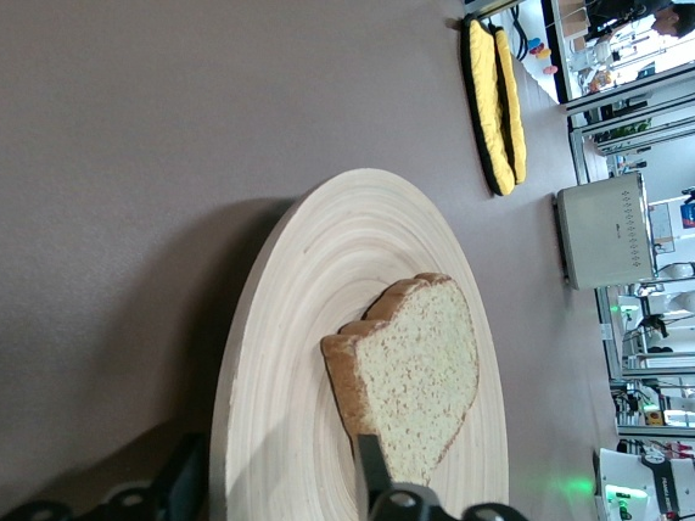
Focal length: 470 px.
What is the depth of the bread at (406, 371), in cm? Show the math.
Real size ≈ 11.1 cm
Endpoints: (384, 292), (434, 468)
Size in pixels = √((434 − 384)² + (468 − 292)²) = 183 px
Depth = focal length × real size / size in pixels = 470 × 11.1 / 183 = 28.5 cm
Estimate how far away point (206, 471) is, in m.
0.17
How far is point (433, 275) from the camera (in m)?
0.30
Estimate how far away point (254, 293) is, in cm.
16.2
